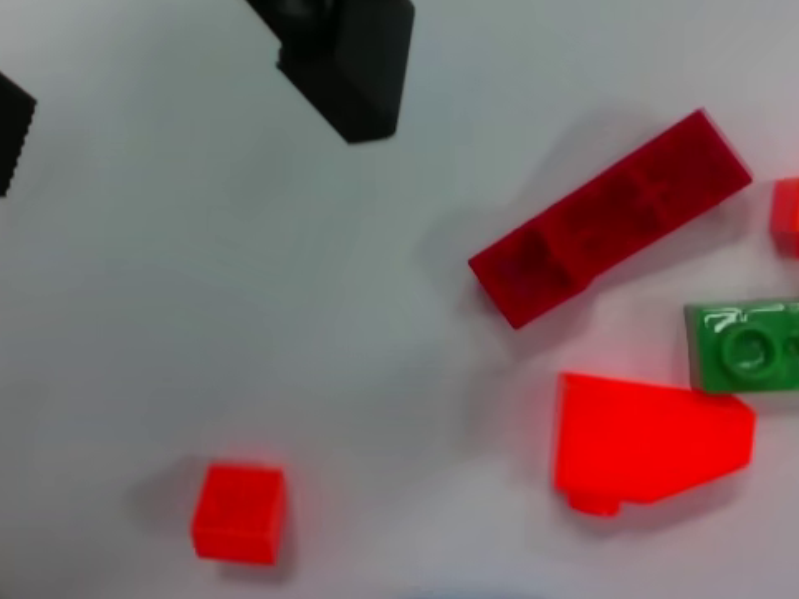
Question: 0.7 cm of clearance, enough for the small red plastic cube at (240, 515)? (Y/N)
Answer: N

